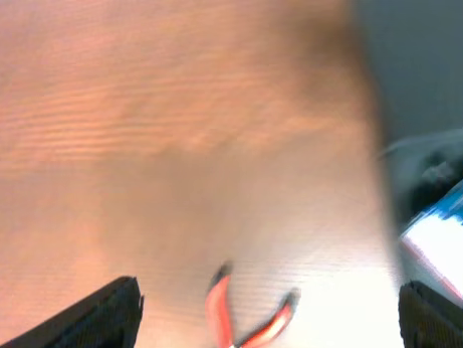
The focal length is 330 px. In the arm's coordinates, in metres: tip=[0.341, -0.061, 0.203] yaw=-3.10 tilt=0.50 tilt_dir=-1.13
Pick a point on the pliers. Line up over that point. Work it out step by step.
Pliers: pixel (259, 337)
Where the gripper would land: (318, 217)
Offset right in the image ≈ -0.057 m
Offset up in the image ≈ -0.120 m
Image right, in the arm's axes = (cos(yaw), sin(yaw)) = (cos(-3.10), sin(-3.10)) = (-0.999, -0.042)
Image up, in the arm's axes = (-sin(yaw), cos(yaw)) = (0.042, -0.999)
Move = offset right × image right + offset up × image up = -0.057 × (-0.999, -0.042) + (-0.120) × (0.042, -0.999) = (0.052, 0.122) m
Goal = tip + move = (0.341, -0.061) + (0.052, 0.122) = (0.393, 0.061) m
Distance to move = √(0.052² + 0.122²) = 0.133 m
Lined up before moving (within 0.02 m)? 0.133 ≥ 0.02, so no
